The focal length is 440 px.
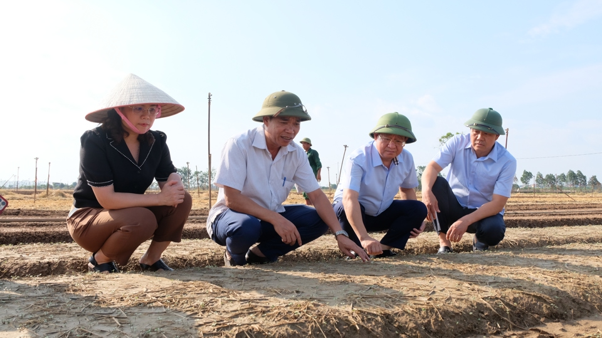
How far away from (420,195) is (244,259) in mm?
31349

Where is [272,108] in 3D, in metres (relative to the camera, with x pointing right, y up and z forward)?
(-0.20, 0.42, 3.07)

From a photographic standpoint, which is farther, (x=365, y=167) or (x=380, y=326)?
(x=365, y=167)

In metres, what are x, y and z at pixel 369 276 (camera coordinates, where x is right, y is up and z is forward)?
(0.44, -0.70, 2.88)

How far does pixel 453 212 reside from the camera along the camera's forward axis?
14.0ft

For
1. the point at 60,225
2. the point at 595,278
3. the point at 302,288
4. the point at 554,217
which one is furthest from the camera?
the point at 554,217

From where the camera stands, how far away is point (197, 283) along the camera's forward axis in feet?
8.34

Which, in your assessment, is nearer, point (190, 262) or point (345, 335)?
point (345, 335)

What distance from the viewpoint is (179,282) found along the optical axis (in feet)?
8.48

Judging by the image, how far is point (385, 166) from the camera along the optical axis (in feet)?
12.3

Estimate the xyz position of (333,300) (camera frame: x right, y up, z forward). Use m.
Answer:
(0.17, -0.68, 2.29)

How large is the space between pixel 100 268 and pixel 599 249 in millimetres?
4464

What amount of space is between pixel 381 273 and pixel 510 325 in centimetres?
87

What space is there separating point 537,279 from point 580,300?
0.28 metres

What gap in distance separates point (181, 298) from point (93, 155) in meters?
1.08

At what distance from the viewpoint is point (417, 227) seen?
12.7ft

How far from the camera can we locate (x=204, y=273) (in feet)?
9.59

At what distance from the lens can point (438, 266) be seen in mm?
3309

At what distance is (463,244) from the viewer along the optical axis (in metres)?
5.14

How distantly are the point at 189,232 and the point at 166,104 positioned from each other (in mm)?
4170

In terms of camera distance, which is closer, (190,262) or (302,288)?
(302,288)

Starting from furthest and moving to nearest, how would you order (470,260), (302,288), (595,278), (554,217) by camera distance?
(554,217) → (470,260) → (595,278) → (302,288)

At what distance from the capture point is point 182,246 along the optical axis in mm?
4738
